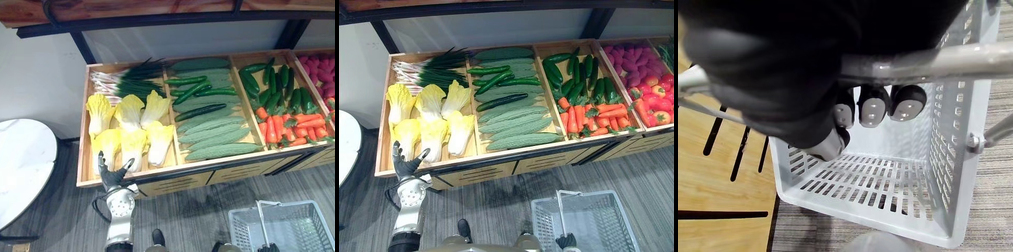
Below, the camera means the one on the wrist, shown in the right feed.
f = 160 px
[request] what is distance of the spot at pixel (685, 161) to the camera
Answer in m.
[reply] 0.349 m.
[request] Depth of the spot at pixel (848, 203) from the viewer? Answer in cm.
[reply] 24.9 cm.
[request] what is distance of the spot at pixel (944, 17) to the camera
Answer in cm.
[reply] 5.0 cm.
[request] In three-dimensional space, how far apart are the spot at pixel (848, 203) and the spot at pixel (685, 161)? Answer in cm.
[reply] 38.0 cm.
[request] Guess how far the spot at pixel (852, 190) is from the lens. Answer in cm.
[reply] 27.0 cm.
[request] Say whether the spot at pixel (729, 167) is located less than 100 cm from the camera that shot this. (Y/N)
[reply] Y.
